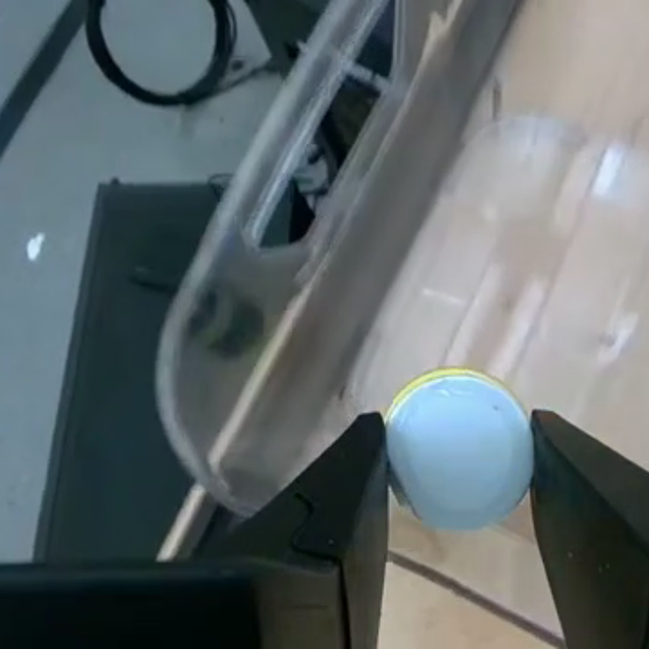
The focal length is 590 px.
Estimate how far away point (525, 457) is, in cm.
9.5
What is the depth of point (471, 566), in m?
0.191
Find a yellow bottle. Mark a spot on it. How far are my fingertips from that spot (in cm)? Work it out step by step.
Where the fingertips would meet: pixel (451, 432), depth ≈ 11.0 cm
Yellow bottle: pixel (458, 449), depth ≈ 9.4 cm
Forward = object depth - fingertip depth = 9.4 - 11.0 = -1.6 cm
Right of the fingertips ≈ 0.0 cm
Down from the fingertips ≈ 0.0 cm
Distance = √(forward² + right² + down²) = √((-1.6)² + 0.0² + 0.0²) = 1.6 cm
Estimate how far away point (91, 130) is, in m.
1.232
